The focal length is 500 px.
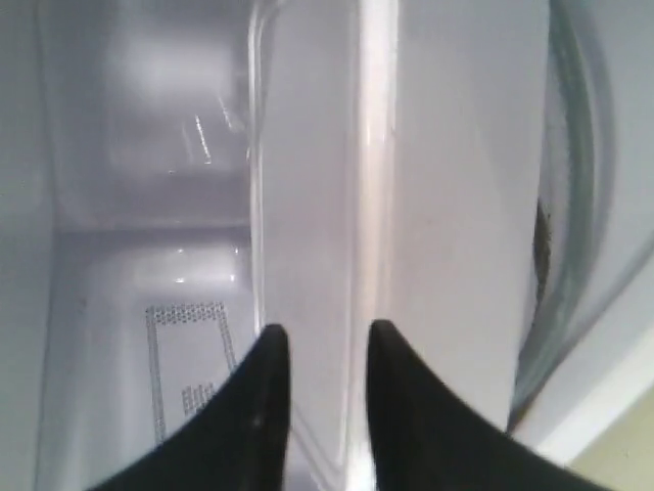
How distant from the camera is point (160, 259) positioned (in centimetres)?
38.3

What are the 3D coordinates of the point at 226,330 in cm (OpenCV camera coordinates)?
(-7.1, 7.6, 36.0)

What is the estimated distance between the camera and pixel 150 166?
363 millimetres

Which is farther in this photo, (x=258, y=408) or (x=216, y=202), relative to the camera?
(x=216, y=202)

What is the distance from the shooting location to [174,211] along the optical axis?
0.383m

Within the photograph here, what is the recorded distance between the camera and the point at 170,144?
36.1 centimetres

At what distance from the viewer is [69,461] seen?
27.5 centimetres

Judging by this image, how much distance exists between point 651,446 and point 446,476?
0.578 feet

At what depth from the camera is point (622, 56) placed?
0.480 feet

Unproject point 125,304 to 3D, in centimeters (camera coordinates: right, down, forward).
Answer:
(-14.3, 5.7, 36.1)

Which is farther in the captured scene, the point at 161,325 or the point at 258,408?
the point at 161,325

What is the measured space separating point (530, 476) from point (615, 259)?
0.373 ft

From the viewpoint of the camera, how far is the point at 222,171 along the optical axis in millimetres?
379

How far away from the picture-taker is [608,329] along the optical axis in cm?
15.8

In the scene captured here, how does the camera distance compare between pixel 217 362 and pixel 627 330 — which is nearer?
pixel 627 330

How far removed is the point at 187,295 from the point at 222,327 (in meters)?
0.040

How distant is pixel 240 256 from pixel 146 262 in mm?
70
